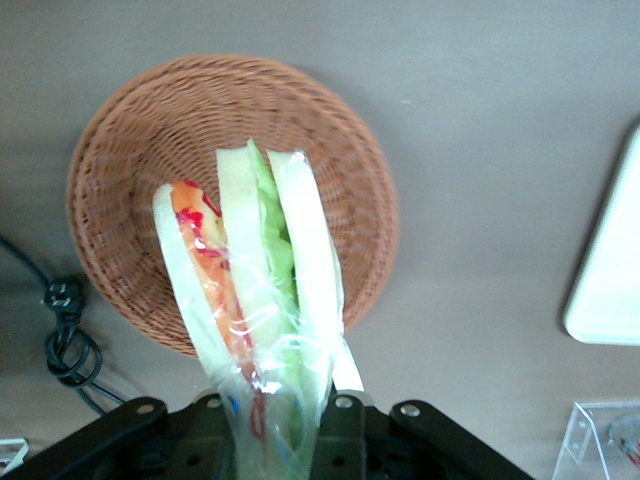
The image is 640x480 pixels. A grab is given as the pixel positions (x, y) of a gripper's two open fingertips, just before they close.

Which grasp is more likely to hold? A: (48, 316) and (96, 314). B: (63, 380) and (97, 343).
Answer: A

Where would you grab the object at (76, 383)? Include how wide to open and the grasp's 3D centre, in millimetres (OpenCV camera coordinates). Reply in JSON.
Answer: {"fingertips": [[41, 347], [109, 348]], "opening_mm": 78, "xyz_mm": [-287, 120, 448]}

